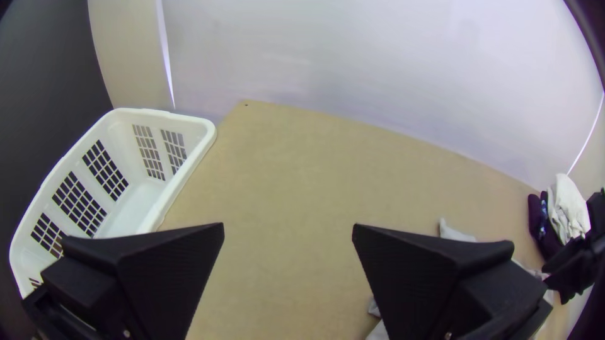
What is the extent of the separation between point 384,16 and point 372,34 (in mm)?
61

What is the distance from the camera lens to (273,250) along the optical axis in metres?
0.269

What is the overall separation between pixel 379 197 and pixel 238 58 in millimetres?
533

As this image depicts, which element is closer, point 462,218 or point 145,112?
point 462,218

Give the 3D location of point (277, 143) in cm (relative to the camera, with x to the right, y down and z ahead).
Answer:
(-1.9, -5.9, 41.2)

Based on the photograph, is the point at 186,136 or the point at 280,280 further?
the point at 186,136

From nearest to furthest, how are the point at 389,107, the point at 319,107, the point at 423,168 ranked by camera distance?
1. the point at 423,168
2. the point at 389,107
3. the point at 319,107

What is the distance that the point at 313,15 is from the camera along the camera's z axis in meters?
0.429

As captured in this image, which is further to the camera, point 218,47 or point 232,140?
point 218,47

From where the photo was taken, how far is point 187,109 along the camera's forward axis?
76.4 centimetres

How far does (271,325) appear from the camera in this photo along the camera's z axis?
0.664 feet

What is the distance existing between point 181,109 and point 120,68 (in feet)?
1.376

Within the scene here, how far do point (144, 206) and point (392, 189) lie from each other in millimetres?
656

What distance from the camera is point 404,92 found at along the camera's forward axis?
49.9cm

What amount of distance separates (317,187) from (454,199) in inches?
11.42

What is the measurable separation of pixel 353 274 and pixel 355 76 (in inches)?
18.89

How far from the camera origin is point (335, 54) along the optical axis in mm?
490

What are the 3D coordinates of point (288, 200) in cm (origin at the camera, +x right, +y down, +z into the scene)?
(0.1, 4.0, 32.5)

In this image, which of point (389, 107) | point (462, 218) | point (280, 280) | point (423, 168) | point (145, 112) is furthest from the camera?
point (389, 107)

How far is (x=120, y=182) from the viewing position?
1.773 ft

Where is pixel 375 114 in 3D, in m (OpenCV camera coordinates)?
(0.256, -0.173, 0.575)

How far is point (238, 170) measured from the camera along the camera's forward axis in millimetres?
359

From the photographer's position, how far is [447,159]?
42.3 centimetres
